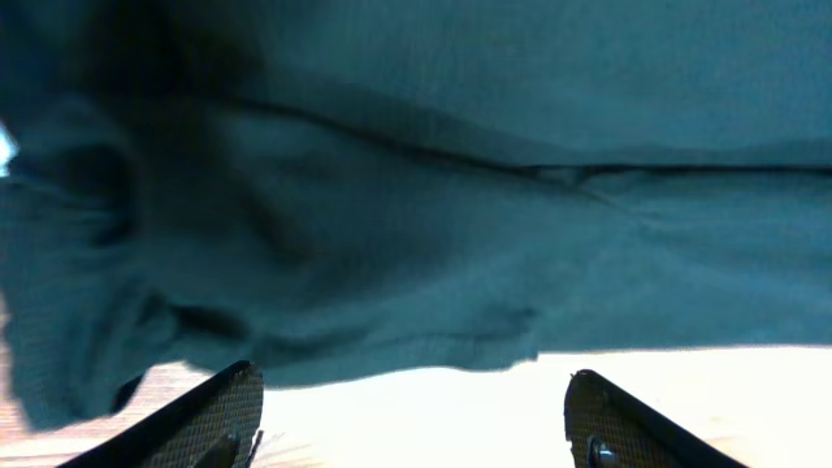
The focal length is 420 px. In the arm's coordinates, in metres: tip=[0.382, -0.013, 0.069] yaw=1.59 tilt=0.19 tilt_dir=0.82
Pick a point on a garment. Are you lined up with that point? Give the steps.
Garment: pixel (339, 190)
Where the gripper would land: (387, 212)
Gap right in the picture ≈ -0.018 m
Gap up in the picture ≈ 0.008 m
Picture right, in the arm's axes = (cos(yaw), sin(yaw)) = (cos(1.59), sin(1.59)) = (-0.019, 1.000)
Picture up, in the arm's axes = (-sin(yaw), cos(yaw)) = (-1.000, -0.019)
Move = gap right × picture right + gap up × picture up = -0.018 × (-0.019, 1.000) + 0.008 × (-1.000, -0.019) = (-0.008, -0.018) m
Goal = tip + move = (0.382, -0.013) + (-0.008, -0.018) = (0.374, -0.031) m
Distance to move = √((-0.008)² + (-0.018)²) = 0.01970 m
Lined up (within 0.02 m)? 0.01970 < 0.02, so yes
